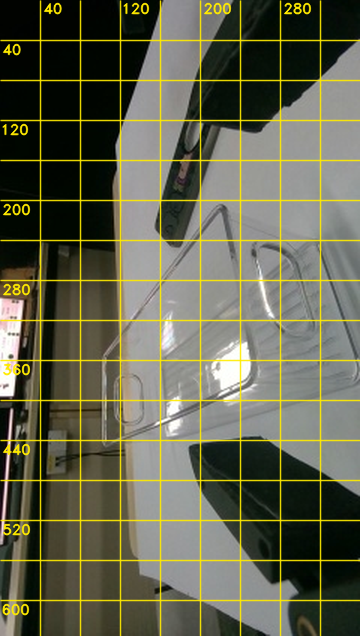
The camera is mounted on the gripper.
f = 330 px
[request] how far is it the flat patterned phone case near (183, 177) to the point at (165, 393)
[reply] around 24.8 centimetres
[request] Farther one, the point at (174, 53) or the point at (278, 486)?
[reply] the point at (174, 53)
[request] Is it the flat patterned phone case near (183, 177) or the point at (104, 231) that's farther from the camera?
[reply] the point at (104, 231)
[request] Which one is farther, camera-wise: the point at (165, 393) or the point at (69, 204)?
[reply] the point at (69, 204)
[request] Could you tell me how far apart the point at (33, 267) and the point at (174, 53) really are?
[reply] around 212.8 centimetres
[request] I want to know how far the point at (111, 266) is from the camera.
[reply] around 208.4 centimetres
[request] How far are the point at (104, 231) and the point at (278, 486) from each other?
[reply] around 168.5 centimetres
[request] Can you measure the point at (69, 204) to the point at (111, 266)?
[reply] around 56.5 centimetres
